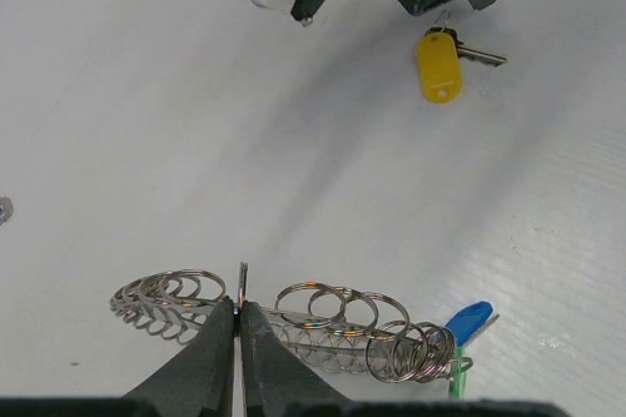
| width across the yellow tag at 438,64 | 2 cm |
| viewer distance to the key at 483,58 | 29 cm |
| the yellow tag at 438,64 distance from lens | 30 cm |
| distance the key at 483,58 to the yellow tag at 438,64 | 3 cm |
